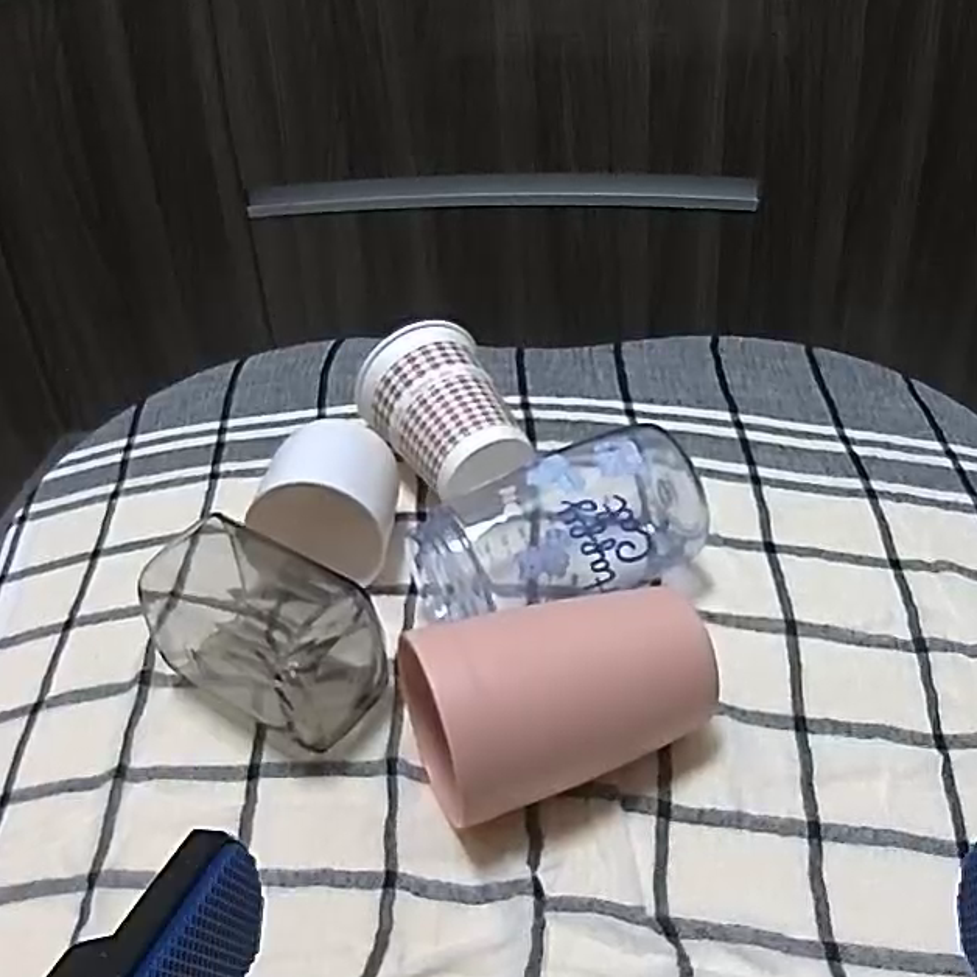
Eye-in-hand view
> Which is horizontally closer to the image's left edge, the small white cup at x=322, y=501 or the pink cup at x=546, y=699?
The small white cup.
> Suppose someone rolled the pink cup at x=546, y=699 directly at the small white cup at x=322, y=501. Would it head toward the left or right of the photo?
Left.
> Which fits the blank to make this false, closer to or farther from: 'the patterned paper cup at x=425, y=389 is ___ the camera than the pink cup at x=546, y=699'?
Closer to.
